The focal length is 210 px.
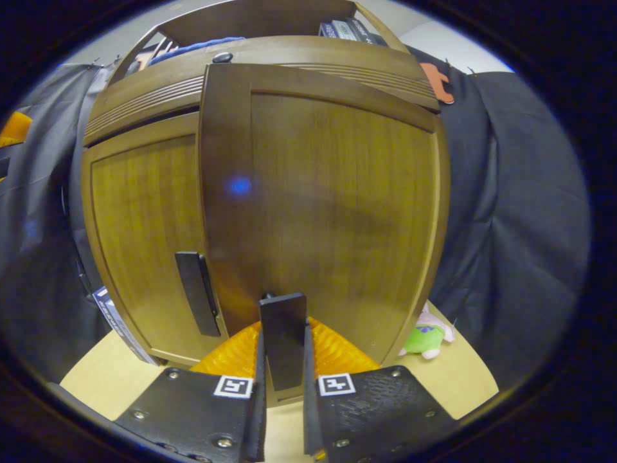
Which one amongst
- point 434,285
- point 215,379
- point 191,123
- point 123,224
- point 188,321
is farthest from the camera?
point 434,285

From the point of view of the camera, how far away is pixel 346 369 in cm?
7.5

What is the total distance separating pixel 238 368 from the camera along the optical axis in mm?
74

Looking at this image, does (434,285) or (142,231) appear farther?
(434,285)

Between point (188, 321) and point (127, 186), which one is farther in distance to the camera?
point (188, 321)

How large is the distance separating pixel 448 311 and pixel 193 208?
1.19 metres

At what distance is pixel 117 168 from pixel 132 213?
0.259 feet

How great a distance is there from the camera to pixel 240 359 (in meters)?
0.08

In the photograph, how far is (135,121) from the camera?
0.16m

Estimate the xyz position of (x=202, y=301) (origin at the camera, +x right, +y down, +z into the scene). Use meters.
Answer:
(-0.129, 0.099, 0.217)

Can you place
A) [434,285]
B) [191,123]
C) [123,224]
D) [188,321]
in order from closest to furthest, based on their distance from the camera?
[191,123] < [123,224] < [188,321] < [434,285]

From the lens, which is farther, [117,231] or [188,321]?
[188,321]

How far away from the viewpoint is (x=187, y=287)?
208mm

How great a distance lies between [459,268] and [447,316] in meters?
0.33

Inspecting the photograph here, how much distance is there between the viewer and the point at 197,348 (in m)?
0.28

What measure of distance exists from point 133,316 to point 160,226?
0.803 feet

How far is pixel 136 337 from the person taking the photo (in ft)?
0.88

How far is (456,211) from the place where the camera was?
0.68m

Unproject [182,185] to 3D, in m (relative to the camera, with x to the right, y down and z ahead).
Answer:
(-0.140, -0.060, 0.196)

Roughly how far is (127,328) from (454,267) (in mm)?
1147

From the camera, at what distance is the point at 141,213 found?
7.88 inches

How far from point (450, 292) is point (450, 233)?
1.176ft

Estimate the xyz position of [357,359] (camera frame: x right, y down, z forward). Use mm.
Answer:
(27, 72, 84)
